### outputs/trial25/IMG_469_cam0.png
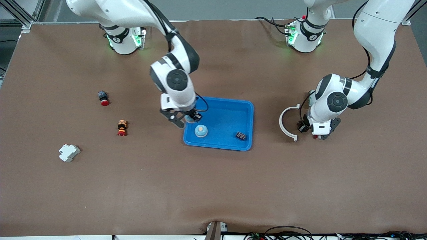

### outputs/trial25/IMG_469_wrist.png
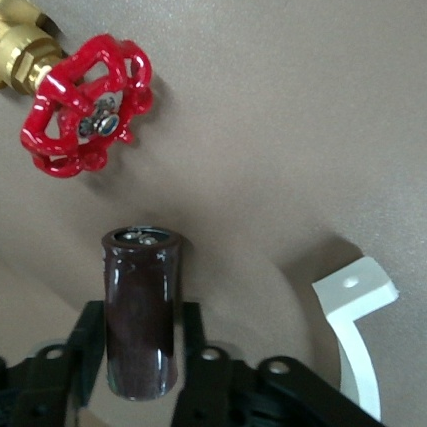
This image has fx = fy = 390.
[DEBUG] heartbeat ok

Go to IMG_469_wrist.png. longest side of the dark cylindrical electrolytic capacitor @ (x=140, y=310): 6.5 cm
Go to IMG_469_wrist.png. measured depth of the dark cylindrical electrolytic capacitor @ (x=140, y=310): 13.9 cm
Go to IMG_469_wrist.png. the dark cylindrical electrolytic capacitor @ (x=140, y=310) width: 2.8 cm
